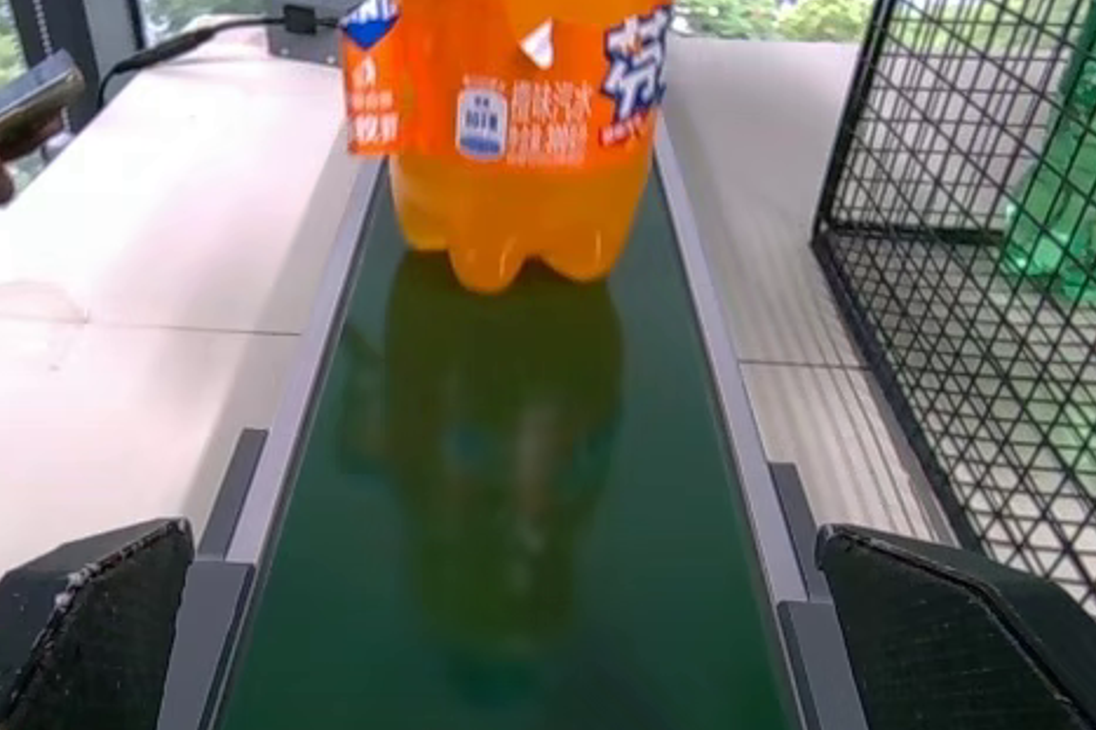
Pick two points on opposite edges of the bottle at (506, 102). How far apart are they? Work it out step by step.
Real span ≈ 7.4 cm
Opposite edges: (348, 102), (658, 102)
Span in pixels = 658 − 348 = 310 px
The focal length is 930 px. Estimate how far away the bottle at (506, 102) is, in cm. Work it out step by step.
Distance = focal length × real span ÷ span in pixels = 930 × 7.4 ÷ 310 = 22.2 cm
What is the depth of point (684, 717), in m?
0.143
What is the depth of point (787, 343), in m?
0.338
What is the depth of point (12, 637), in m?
0.067
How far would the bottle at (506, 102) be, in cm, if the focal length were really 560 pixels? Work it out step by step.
Distance = focal length × real span ÷ span in pixels = 560 × 7.4 ÷ 310 = 13.4 cm
